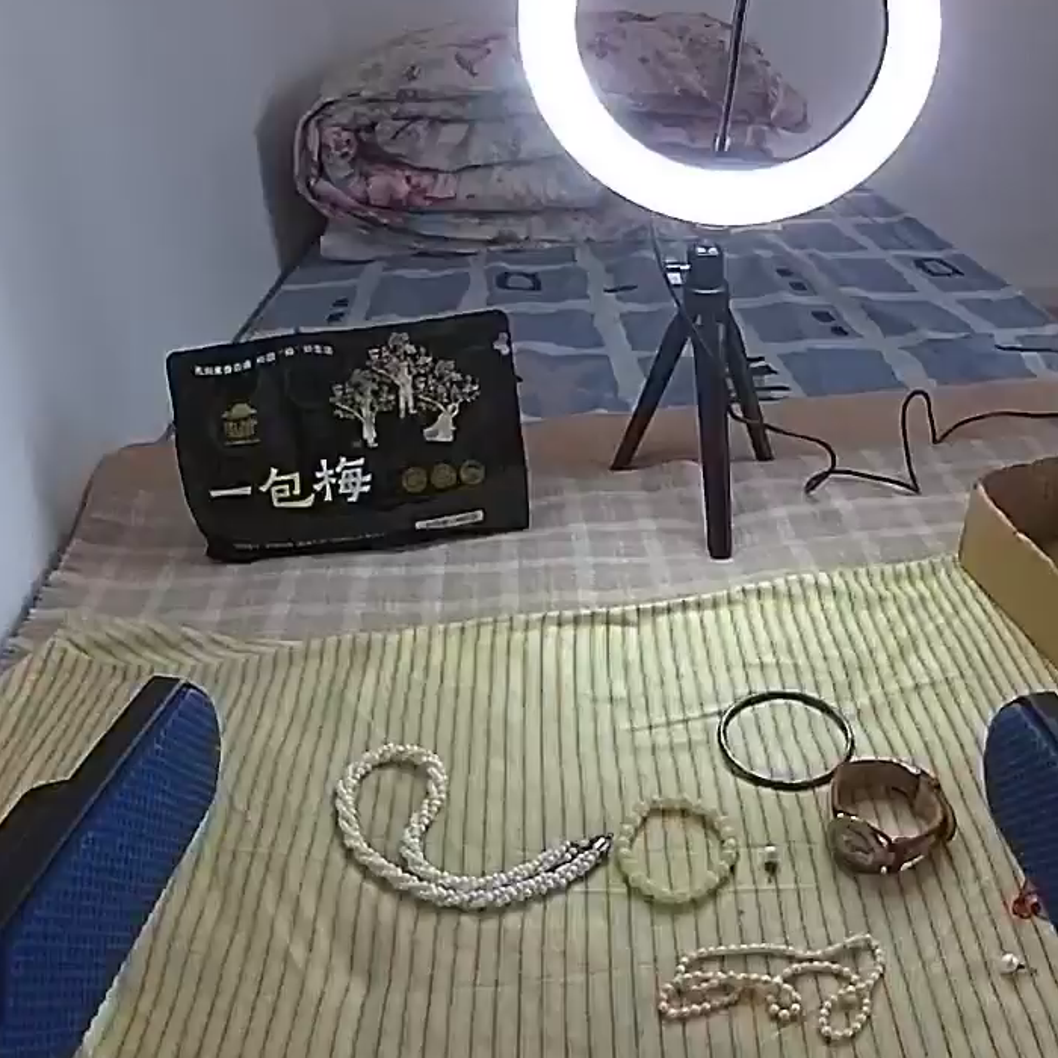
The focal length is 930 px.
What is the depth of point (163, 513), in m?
0.664
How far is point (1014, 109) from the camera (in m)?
1.770
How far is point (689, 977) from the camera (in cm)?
32.9
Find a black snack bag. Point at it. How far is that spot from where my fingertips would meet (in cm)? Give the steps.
Where the fingertips would meet: at (591, 672), depth: about 13.1 cm
Black snack bag: at (352, 439), depth: about 60.6 cm
Ahead = object depth - fingertip depth = 60.6 - 13.1 = 47.5 cm
Right of the fingertips: about -16.0 cm
Down from the fingertips: about -2.8 cm
Distance = sqrt(ahead^2 + right^2 + down^2) = sqrt(47.5^2 + (-16.0)^2 + (-2.8)^2) = 50.2 cm
